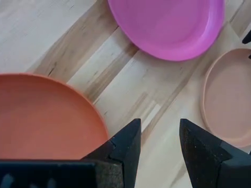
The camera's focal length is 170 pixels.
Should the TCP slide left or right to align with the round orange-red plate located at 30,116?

left

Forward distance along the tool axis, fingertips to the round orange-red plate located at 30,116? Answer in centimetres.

9.6

